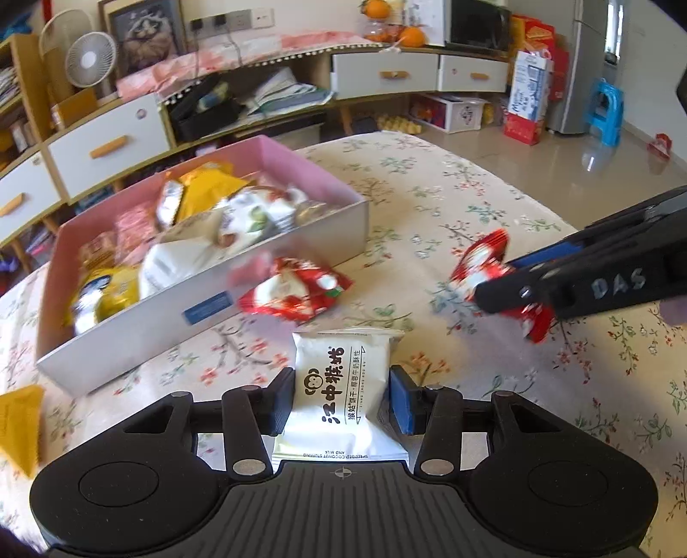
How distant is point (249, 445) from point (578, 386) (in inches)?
7.52

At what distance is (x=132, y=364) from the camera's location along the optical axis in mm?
174

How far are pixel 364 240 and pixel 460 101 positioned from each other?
1.321 metres

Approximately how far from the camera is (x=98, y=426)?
0.150 m

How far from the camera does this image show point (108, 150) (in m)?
0.658

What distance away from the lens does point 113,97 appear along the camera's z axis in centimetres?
62.4

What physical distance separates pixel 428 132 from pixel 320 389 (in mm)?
1410

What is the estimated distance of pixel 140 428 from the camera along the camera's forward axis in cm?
6.9

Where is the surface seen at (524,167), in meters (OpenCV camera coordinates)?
(0.732, -0.528, 1.083)

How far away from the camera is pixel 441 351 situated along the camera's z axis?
182 mm

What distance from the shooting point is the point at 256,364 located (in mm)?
179

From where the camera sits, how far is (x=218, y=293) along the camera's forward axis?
0.603 ft

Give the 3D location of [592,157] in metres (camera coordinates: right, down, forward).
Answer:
(1.393, -0.786, 1.273)

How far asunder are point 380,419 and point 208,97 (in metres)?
0.941

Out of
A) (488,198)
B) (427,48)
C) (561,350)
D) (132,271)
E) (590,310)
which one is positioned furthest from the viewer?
(427,48)

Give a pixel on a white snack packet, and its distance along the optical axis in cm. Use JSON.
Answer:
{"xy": [341, 386], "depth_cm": 14.1}

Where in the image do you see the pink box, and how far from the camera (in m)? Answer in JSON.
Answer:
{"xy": [274, 150], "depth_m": 0.303}

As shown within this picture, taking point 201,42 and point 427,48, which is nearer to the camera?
point 201,42

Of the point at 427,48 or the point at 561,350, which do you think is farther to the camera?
the point at 427,48
